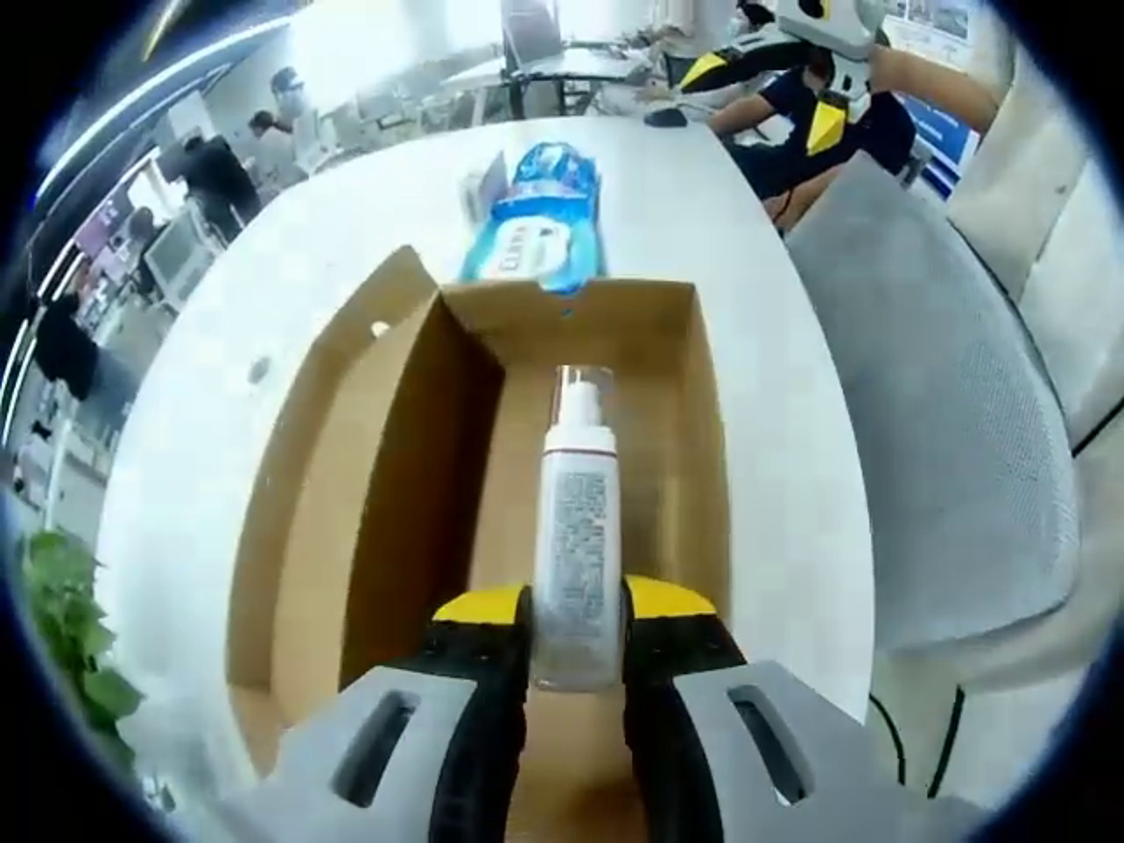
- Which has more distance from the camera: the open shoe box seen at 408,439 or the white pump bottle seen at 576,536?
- the open shoe box
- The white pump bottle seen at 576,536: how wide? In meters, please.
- 0.027 m
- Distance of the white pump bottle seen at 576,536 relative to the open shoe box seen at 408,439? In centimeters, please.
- 11.2 cm
